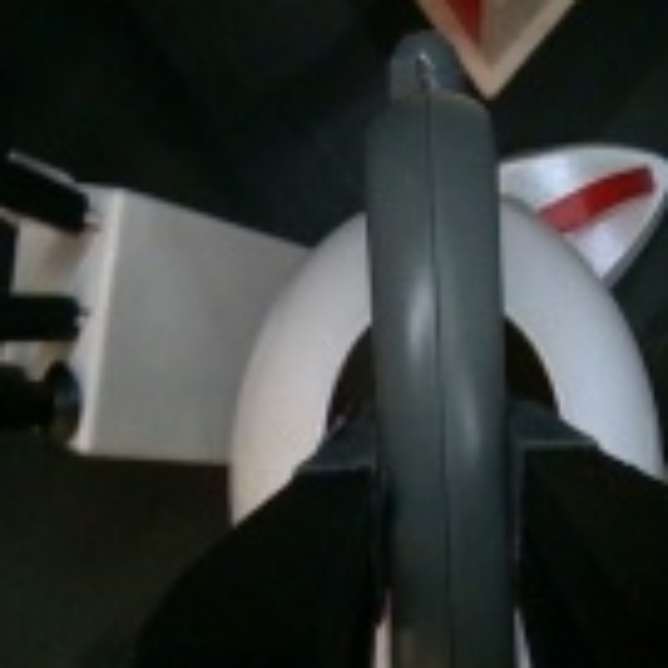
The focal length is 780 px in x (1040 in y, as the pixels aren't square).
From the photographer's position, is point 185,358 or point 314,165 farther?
point 314,165

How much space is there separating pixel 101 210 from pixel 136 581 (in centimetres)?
18.7

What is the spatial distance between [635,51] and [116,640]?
341 mm

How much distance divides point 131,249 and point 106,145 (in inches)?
6.48

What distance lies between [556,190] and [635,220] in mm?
38

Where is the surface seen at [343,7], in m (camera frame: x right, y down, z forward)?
(0.006, -0.125, 0.399)

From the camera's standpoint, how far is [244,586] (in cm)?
8.6

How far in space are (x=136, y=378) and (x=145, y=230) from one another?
3.9 centimetres

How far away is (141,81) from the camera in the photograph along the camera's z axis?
413 mm

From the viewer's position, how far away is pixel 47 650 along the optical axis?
0.404 m

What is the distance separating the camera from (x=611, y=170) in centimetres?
34.5

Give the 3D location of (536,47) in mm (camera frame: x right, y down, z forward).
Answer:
(101, -107, 378)

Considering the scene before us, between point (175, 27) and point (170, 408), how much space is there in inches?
7.29

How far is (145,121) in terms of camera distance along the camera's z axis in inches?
16.21

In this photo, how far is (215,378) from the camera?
31.1 centimetres

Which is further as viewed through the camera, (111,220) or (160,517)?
(160,517)

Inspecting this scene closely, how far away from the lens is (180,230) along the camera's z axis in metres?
0.286

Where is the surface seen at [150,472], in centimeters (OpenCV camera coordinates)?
(-9.2, 5.2, 40.1)

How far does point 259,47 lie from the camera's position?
405 millimetres

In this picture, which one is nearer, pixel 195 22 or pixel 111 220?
pixel 111 220

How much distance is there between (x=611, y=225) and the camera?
347 millimetres
